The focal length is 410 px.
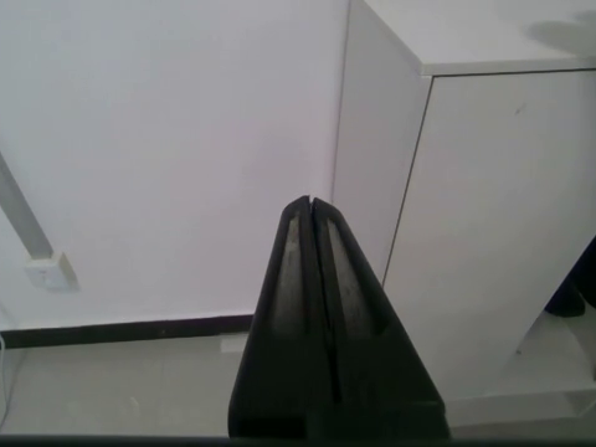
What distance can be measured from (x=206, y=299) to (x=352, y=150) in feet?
1.90

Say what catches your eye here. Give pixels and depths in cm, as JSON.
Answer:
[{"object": "cabinet", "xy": [503, 186], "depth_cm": 45.4}, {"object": "black slippers", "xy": [594, 284], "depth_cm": 76.9}]

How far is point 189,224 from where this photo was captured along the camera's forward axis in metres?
0.84

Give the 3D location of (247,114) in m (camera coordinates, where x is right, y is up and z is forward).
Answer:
(-0.088, 0.187, 0.699)

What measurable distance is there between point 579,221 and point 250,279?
2.203 ft

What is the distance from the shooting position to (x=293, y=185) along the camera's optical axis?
0.81 meters

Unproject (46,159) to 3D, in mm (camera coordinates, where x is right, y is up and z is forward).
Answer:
(-456, 116, 711)

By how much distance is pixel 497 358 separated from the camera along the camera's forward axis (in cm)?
74.6

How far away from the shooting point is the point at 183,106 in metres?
0.68

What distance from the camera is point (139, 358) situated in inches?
41.16

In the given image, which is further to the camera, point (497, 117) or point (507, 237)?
point (507, 237)

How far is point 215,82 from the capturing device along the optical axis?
659 mm

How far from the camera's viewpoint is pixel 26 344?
1043 millimetres

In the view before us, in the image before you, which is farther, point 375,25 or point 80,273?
point 80,273

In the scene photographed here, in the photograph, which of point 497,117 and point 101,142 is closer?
point 497,117

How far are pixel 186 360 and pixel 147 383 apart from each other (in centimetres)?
11.0

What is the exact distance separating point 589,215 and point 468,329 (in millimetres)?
247

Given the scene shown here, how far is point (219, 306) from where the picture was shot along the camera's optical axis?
3.397ft
